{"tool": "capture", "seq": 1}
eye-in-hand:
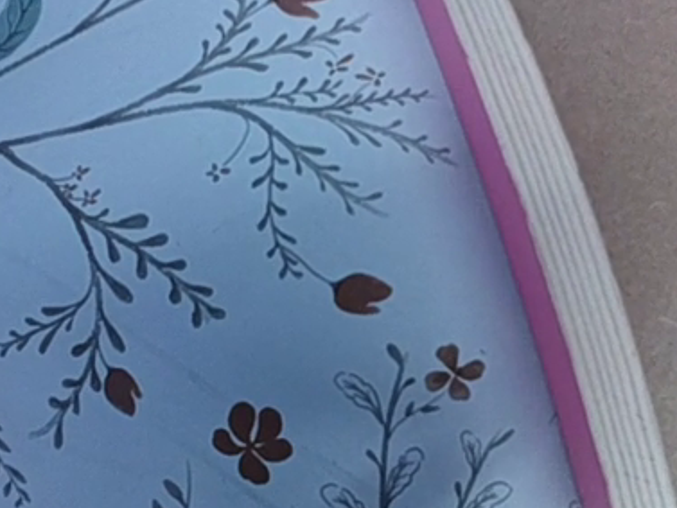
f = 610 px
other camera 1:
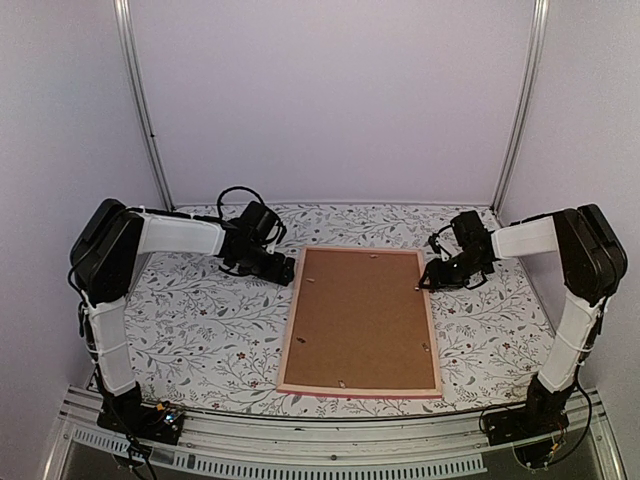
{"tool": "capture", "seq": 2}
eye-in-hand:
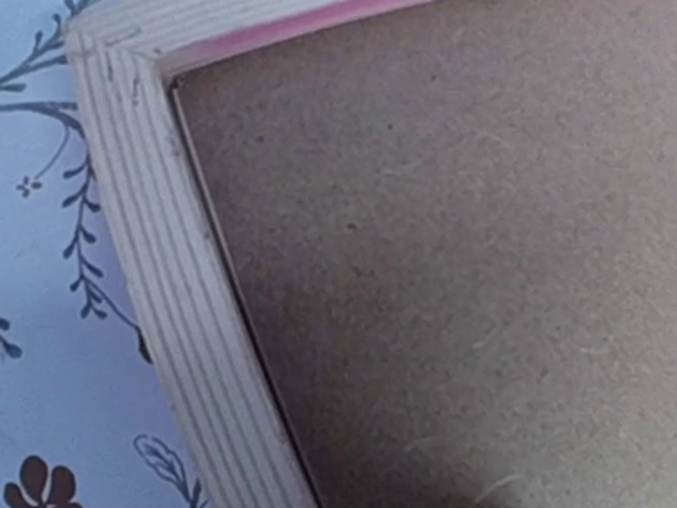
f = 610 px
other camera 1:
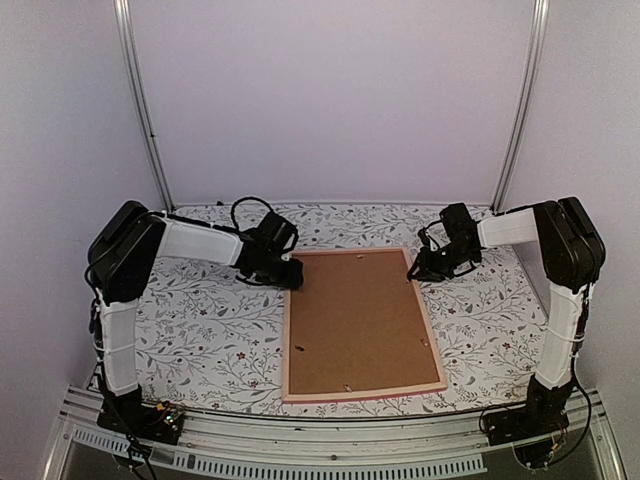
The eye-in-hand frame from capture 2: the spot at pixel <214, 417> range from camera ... 9.4 cm.
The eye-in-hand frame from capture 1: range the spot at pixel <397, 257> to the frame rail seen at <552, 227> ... 3.4 cm.
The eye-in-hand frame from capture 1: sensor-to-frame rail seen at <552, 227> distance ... 11.5 cm.
